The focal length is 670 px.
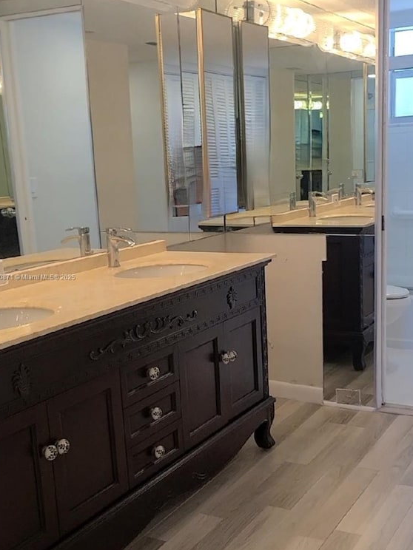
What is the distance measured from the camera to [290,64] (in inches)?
131

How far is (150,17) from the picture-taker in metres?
2.94

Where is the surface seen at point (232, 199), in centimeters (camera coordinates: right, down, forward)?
(13, -38, 334)

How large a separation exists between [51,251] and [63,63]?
704mm

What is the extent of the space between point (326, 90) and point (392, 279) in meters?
1.62

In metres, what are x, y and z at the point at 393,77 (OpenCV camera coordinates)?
(1.10, -1.17, 3.95)

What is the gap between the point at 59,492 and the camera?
71.8 inches

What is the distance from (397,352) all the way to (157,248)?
1944 millimetres

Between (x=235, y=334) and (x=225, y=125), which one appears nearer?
(x=235, y=334)

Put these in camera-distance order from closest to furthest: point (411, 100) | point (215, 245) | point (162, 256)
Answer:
point (162, 256) → point (215, 245) → point (411, 100)

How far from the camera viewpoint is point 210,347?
2452mm

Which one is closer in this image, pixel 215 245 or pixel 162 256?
pixel 162 256

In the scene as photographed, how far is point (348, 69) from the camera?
10.3ft

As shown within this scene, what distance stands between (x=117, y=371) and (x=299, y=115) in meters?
1.87

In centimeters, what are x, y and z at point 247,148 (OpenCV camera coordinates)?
(21, -64, 336)

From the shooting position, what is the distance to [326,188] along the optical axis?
11.0 ft

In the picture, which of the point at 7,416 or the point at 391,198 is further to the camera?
the point at 391,198

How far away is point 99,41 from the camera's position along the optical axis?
2691 millimetres

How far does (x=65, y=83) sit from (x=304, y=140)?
52.2 inches

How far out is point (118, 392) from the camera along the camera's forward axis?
2.01 metres

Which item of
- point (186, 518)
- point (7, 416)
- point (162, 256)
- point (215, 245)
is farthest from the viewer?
point (215, 245)

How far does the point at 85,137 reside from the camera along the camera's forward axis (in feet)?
8.58

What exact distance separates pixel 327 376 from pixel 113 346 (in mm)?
1681
